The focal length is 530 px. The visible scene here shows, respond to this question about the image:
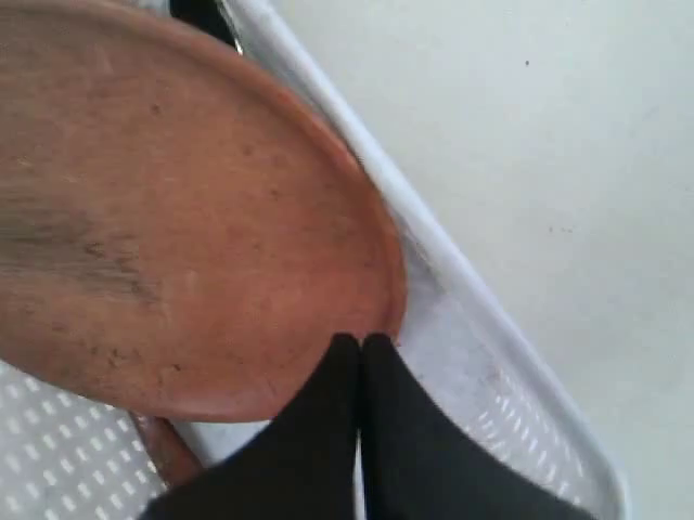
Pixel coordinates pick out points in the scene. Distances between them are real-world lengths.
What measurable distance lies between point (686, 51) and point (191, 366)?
0.610 feet

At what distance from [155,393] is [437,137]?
0.13 metres

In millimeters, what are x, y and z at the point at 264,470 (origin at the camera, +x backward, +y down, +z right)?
(-65, 28, -10)

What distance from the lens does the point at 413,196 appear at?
188 millimetres

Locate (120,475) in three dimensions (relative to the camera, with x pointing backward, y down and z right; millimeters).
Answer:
(-209, 92, -87)

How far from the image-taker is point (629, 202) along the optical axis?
0.18 m

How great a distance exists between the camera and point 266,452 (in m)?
0.07

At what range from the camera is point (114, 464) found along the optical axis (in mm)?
210

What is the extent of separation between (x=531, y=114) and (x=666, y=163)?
45 millimetres

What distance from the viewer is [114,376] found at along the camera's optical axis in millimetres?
169

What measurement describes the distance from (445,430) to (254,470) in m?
0.03

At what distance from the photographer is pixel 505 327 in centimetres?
18.7

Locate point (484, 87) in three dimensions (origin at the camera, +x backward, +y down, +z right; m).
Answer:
(-0.183, -0.052, 0.047)

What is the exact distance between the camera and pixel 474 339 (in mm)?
190

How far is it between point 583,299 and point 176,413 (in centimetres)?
14.0

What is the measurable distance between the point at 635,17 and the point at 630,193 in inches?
2.22

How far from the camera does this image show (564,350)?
185 millimetres

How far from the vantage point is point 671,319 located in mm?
178
